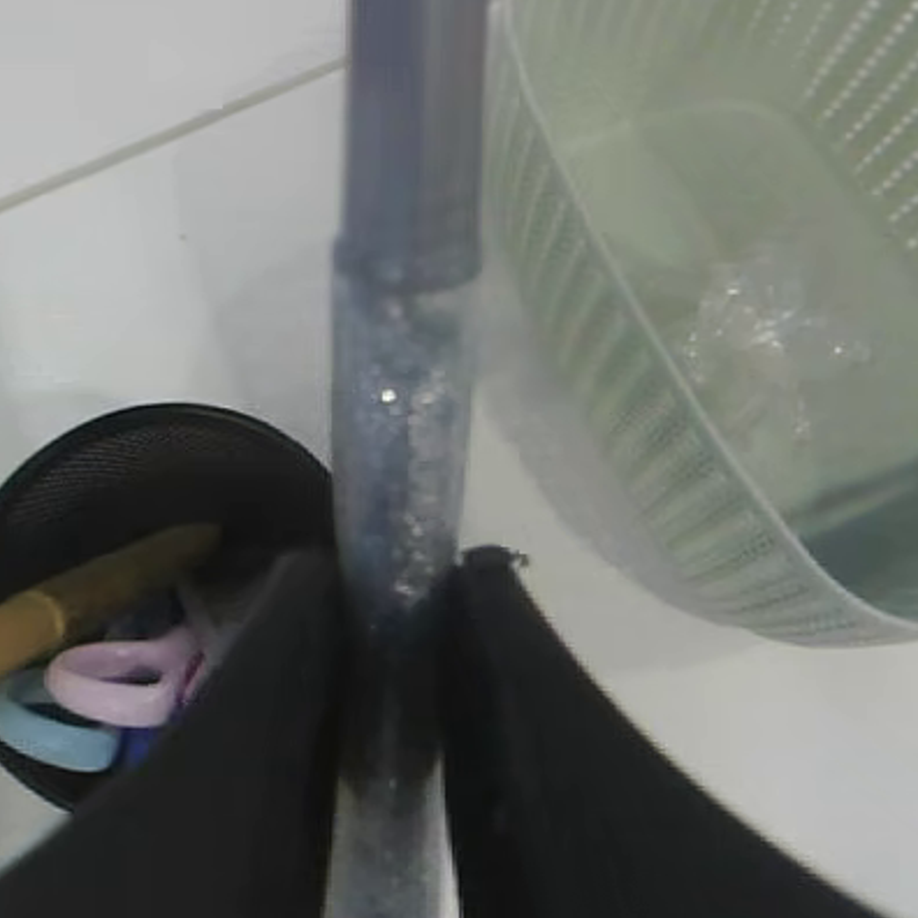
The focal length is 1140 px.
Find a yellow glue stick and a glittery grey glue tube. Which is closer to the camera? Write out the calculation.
Yellow glue stick: pixel (59, 615), depth ≈ 22.5 cm
Glittery grey glue tube: pixel (406, 277), depth ≈ 9.5 cm
Compare the depths: 9.5 < 22.5
Closer: glittery grey glue tube
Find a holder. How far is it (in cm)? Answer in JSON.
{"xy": [26, 534], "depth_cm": 23.8}
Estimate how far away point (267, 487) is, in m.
0.253
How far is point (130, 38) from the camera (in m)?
0.401
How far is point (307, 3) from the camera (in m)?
0.416
